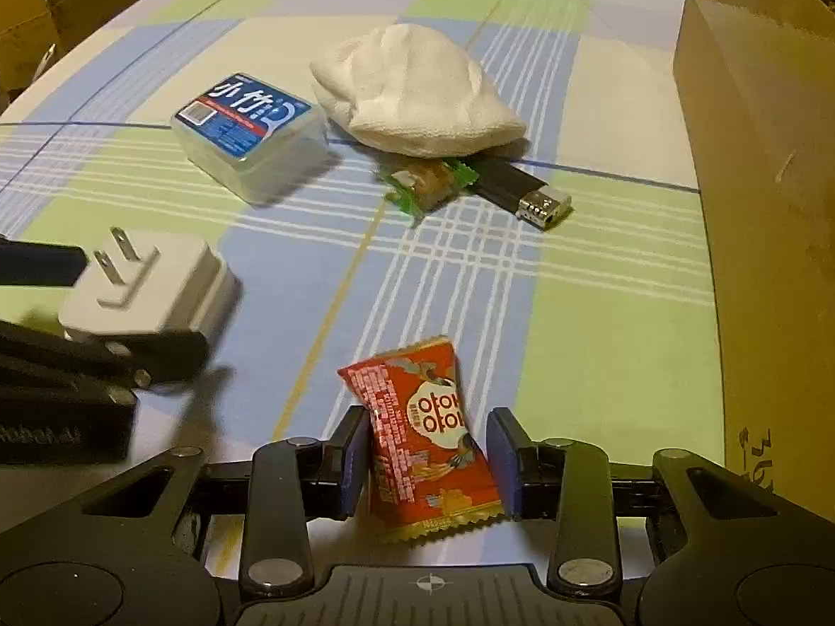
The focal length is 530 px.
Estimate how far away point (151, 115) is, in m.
0.321
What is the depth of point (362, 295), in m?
0.214
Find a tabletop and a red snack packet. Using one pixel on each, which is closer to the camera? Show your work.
Tabletop: pixel (608, 257), depth ≈ 22.2 cm
Red snack packet: pixel (421, 437), depth ≈ 13.8 cm
Comparison: 13.8 < 22.2
Closer: red snack packet
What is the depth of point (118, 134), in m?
0.310
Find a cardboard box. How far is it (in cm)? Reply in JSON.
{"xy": [821, 228], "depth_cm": 11.1}
